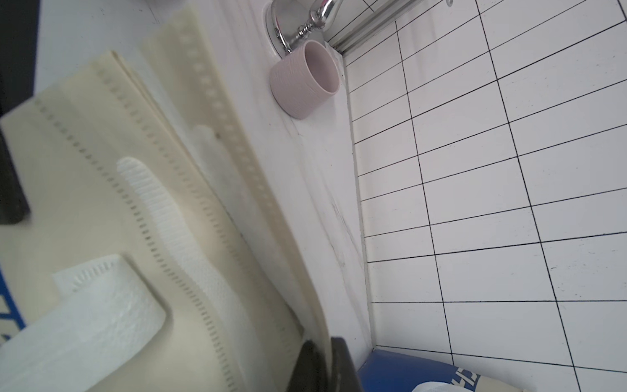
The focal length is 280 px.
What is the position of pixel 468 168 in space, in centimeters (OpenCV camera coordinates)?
(28.0, -4.7, 49.7)

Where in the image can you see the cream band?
(106, 204)

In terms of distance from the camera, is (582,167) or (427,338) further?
(427,338)

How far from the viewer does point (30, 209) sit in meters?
0.097

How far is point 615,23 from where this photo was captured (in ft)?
1.279

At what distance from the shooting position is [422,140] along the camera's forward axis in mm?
567

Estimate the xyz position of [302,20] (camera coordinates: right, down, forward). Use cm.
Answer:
(-2.2, -33.3, 57.1)

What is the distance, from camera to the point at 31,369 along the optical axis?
0.106 m

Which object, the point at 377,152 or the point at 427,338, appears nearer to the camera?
the point at 427,338

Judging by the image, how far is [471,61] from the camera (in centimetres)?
52.2

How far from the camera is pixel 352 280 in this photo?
54.6cm

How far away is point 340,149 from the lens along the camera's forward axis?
0.616 meters

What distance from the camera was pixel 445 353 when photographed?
0.478m

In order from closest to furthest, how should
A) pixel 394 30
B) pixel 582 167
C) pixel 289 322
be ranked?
pixel 289 322, pixel 582 167, pixel 394 30

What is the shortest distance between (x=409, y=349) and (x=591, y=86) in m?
0.492

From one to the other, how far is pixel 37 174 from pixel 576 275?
0.547 meters

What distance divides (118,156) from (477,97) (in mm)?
573

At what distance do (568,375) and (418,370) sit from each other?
19.6 cm
